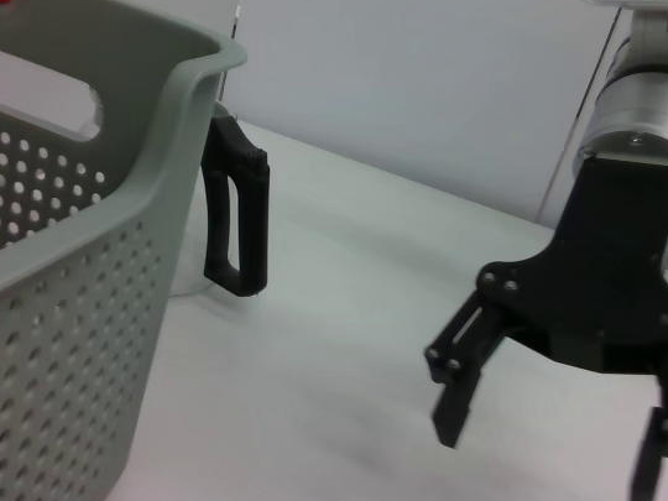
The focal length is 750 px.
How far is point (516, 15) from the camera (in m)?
0.787
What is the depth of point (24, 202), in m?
0.345
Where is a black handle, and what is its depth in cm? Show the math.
Position in the image: (231, 157)
Endpoints: (235, 120), (235, 295)
Apparent size = 295 − 120 = 175 px
Actual size ≈ 10.7 cm
Depth = focal length × actual size / apparent size = 750 × 10.7 / 175 = 45.9 cm
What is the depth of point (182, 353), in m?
0.434
